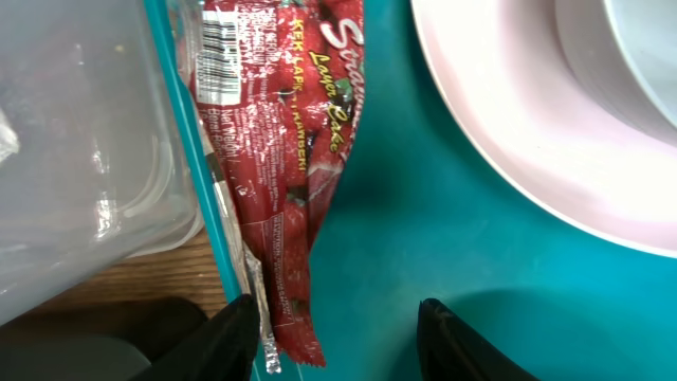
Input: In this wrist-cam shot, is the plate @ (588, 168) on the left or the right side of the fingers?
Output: right
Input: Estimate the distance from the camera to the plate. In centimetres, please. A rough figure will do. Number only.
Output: 12
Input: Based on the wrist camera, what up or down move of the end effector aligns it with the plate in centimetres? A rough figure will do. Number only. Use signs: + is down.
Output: -3
